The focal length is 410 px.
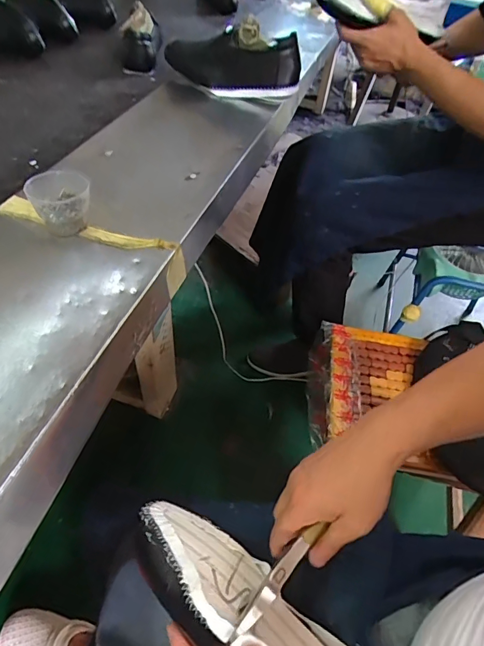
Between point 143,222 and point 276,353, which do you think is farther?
point 276,353

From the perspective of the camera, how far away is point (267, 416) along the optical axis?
1081 millimetres

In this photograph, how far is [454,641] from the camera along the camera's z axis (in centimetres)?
27.9

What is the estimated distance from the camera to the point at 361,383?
2.109 ft

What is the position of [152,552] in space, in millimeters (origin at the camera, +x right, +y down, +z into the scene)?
(-77, 197, 353)

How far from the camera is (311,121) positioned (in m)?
2.052

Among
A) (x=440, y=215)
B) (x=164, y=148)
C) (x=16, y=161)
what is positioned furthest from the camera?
(x=440, y=215)

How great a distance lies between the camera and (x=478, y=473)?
1.735ft

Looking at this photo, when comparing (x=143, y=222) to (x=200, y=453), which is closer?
(x=143, y=222)

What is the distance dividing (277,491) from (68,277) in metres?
0.790

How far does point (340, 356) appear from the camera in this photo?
0.677 m

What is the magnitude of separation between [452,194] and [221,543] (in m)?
0.665

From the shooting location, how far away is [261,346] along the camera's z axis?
1.135 meters

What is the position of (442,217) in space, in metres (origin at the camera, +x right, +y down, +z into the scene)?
(0.371, -0.195, 0.761)

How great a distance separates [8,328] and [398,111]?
85.55 inches

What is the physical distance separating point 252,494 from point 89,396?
0.754 meters

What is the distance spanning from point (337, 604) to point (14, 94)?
0.943 m

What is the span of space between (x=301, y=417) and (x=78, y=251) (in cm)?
77.8

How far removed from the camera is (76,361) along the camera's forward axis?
1.189 ft

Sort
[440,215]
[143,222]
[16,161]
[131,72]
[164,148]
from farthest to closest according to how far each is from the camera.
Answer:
[131,72] > [440,215] > [16,161] > [164,148] > [143,222]

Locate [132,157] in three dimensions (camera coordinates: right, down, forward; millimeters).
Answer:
(-151, -228, 567)

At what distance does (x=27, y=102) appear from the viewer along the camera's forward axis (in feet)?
2.426

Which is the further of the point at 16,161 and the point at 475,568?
the point at 16,161
